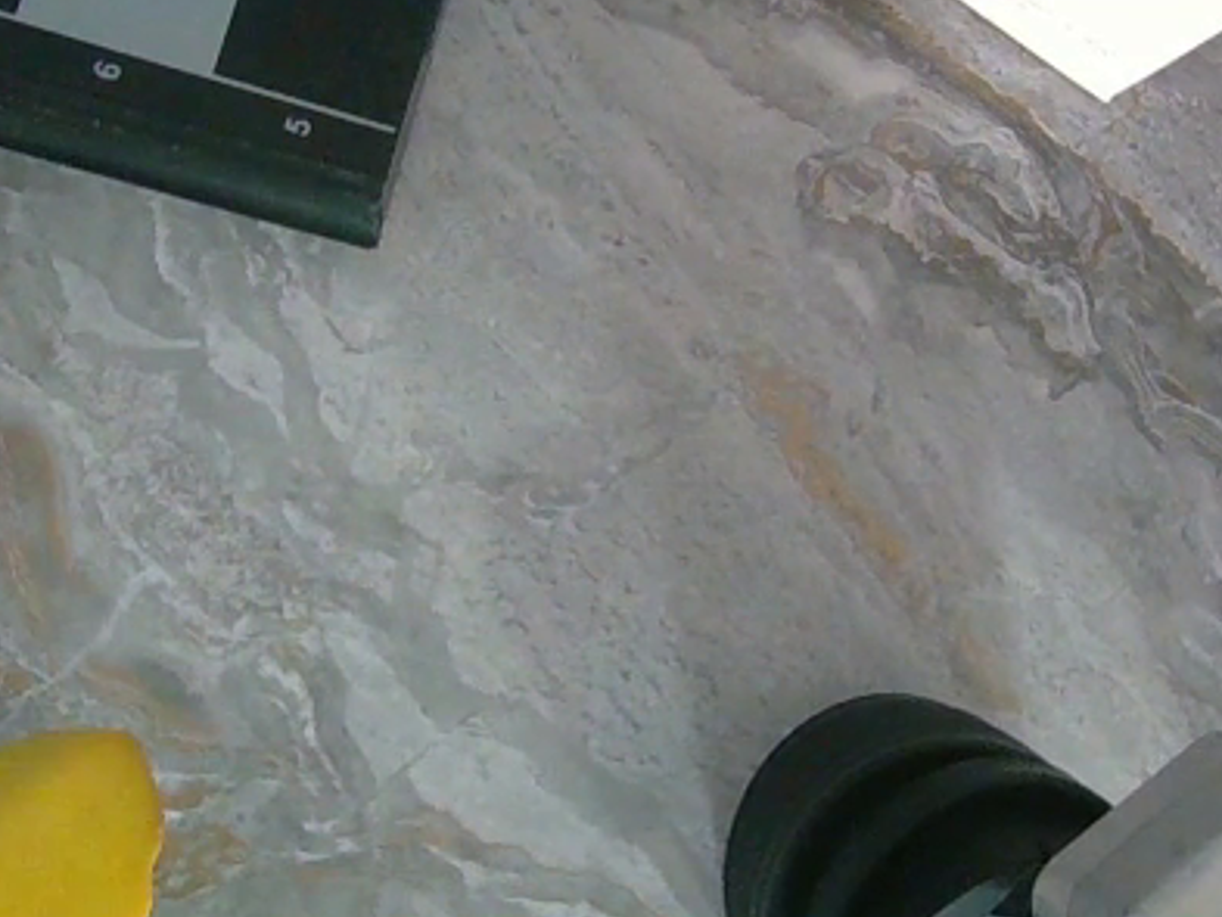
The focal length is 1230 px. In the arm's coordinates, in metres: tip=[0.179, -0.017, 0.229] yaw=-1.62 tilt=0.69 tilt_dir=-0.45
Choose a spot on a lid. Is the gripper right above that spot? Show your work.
Lid: at (872, 871)
Where the gripper would land: (490, 636)
Error right in the image ≈ 0.073 m
Error up in the image ≈ -0.045 m
Image right, in the arm's axes = (cos(yaw), sin(yaw)) = (cos(-1.62), sin(-1.62)) = (-0.049, -0.999)
Image up, in the arm's axes = (-sin(yaw), cos(yaw)) = (0.999, -0.049)
Move = error right × image right + error up × image up = 0.073 × (-0.049, -0.999) + (-0.045) × (0.999, -0.049) = (-0.049, -0.071) m
New position = tip + move = (0.179, -0.017) + (-0.049, -0.071) = (0.130, -0.088) m
Length of the move = √((-0.049)² + (-0.071)²) = 0.086 m
Lined up (within 0.02 m)? 0.086 ≥ 0.02, so no
